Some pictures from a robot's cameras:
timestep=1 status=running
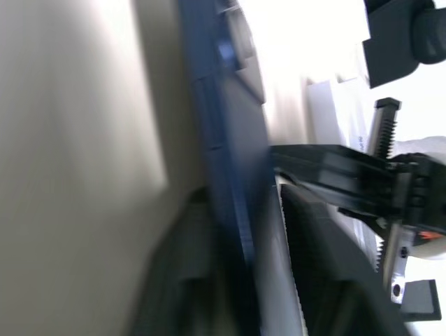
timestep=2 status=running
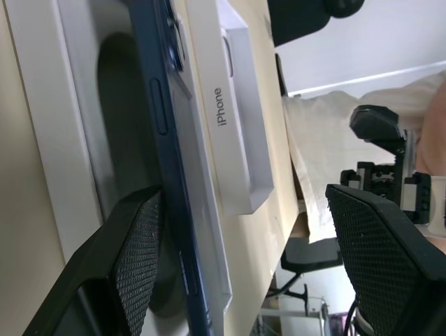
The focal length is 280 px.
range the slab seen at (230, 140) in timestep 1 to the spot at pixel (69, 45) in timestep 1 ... 0.05 m
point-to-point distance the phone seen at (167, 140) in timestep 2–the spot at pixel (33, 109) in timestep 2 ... 0.05 m
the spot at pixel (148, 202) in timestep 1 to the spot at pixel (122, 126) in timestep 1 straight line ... 0.02 m
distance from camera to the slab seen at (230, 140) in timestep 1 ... 0.07 m
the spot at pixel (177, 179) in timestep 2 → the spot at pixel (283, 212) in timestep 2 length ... 0.45 m
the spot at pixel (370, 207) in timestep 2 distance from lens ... 0.07 m
